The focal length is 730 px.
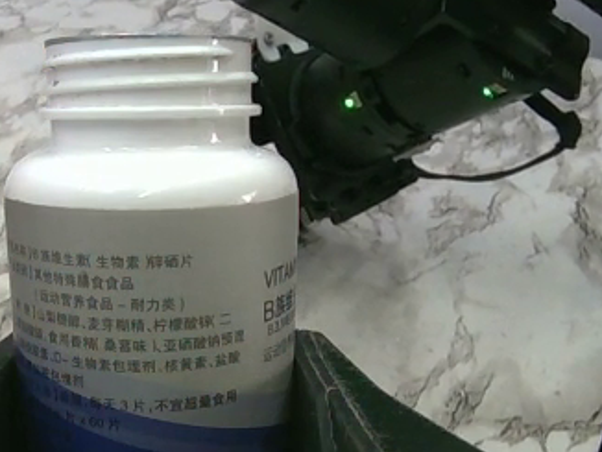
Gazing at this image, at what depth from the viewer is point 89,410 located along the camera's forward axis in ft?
0.346

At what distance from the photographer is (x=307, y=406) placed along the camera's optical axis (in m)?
0.119

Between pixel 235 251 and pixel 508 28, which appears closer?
pixel 235 251

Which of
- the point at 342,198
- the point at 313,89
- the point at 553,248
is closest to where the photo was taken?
the point at 313,89

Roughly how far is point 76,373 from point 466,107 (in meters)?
0.227

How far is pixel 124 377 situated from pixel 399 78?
22.4cm

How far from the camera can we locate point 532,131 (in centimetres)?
57.5

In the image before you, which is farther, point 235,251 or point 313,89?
point 313,89

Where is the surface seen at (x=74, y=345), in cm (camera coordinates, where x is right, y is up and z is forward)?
(-3.4, -1.8, 10.4)

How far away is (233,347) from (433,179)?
0.424 metres

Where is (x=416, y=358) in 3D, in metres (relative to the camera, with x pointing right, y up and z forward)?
(0.059, -0.069, 0.386)

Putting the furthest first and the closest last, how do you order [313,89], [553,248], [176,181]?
1. [553,248]
2. [313,89]
3. [176,181]

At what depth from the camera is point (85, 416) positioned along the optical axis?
106mm

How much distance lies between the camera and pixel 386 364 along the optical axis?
1.254 feet

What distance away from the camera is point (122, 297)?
0.102m

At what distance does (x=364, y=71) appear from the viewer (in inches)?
12.29

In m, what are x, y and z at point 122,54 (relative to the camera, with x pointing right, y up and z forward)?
(-0.026, 0.025, 0.103)

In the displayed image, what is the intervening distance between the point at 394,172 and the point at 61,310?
0.298 meters

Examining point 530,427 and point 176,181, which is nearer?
point 176,181

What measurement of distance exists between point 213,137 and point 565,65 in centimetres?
22.1

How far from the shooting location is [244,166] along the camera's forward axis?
10.9 centimetres

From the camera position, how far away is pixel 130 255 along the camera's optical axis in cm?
10.1

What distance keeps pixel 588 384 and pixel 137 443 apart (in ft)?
1.069
